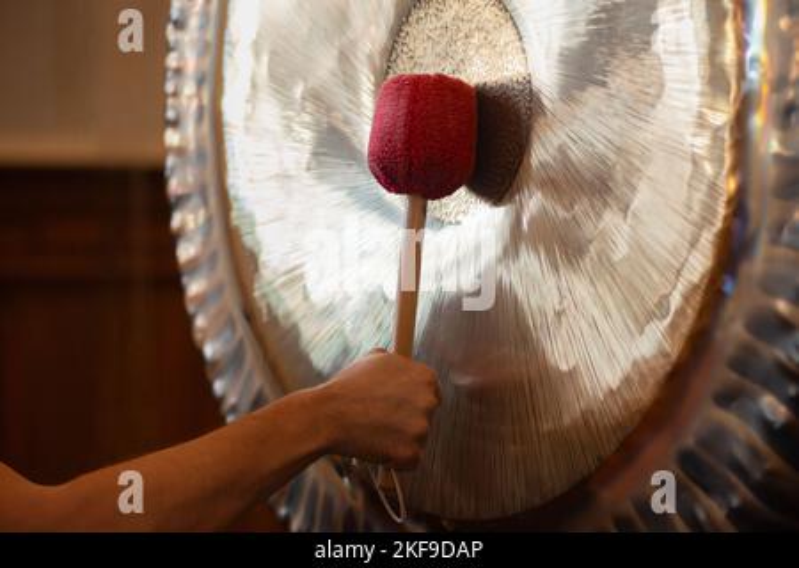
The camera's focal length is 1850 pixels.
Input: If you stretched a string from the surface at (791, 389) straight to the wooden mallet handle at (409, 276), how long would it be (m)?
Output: 0.38 m
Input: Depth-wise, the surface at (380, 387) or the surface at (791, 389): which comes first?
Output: the surface at (791, 389)
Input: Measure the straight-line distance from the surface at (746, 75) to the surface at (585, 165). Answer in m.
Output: 0.16 m
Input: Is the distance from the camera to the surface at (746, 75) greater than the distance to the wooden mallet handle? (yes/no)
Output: no
